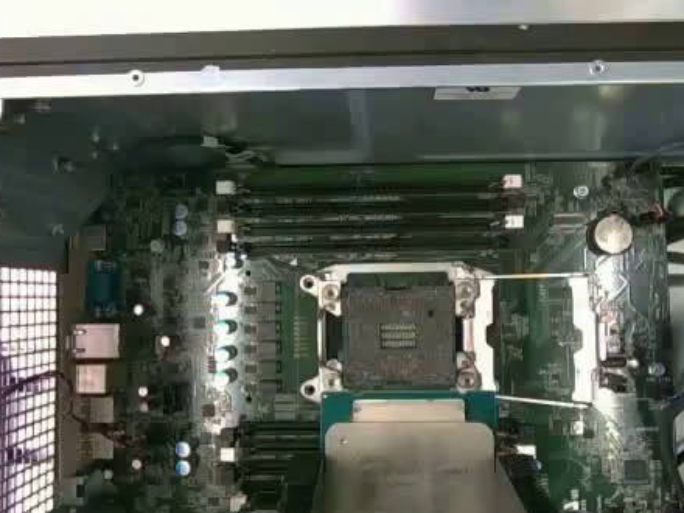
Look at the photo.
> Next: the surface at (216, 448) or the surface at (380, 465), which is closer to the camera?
the surface at (380, 465)
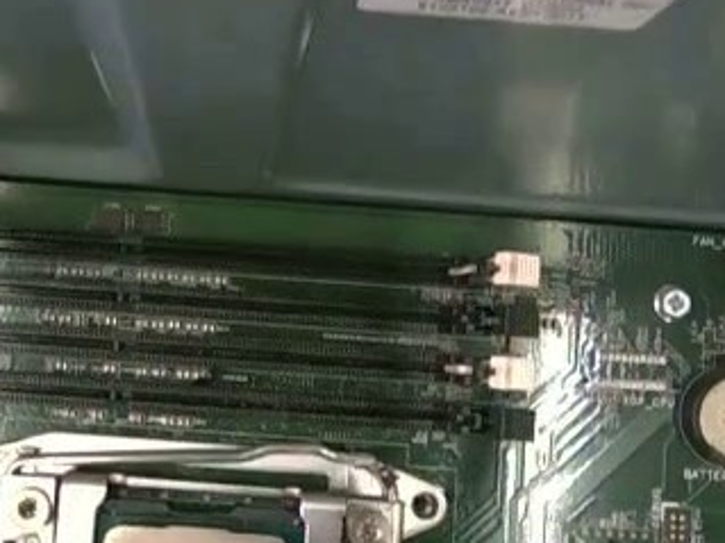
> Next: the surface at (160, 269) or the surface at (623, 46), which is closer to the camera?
the surface at (623, 46)
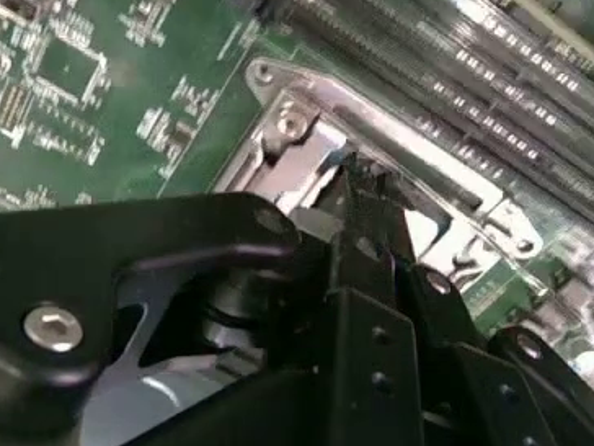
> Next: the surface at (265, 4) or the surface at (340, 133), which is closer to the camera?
the surface at (265, 4)
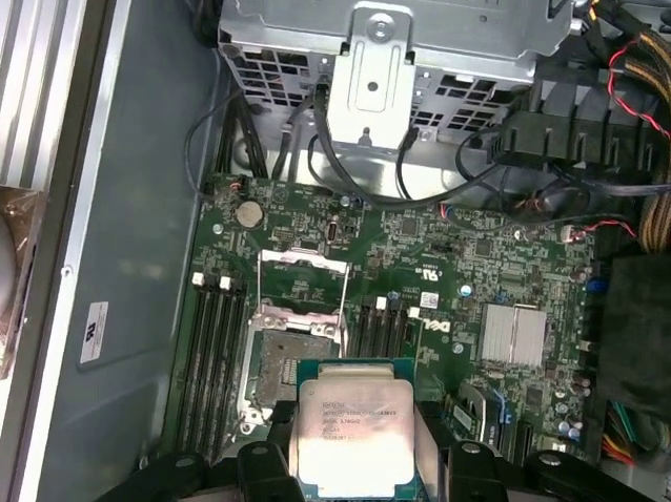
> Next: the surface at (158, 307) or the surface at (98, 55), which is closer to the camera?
the surface at (98, 55)
